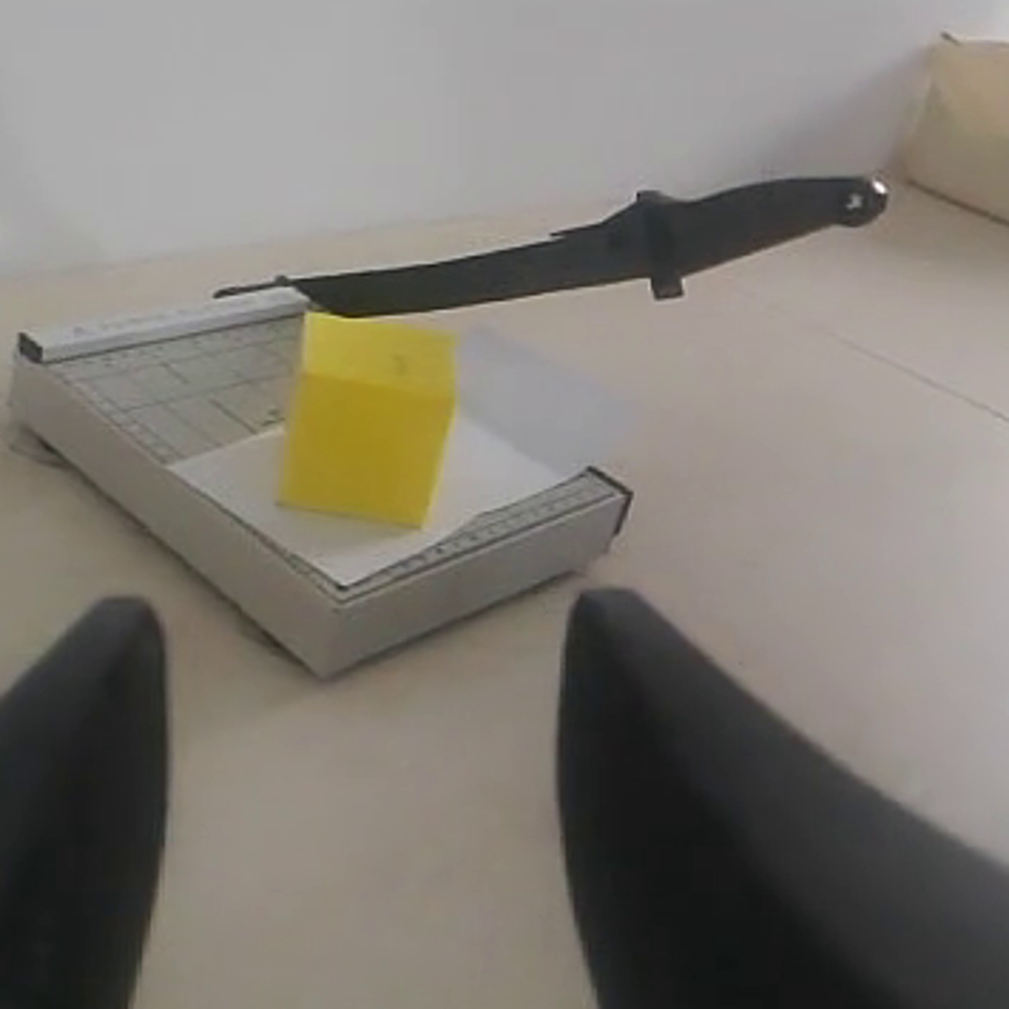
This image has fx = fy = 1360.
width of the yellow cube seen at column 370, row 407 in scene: 6.1cm
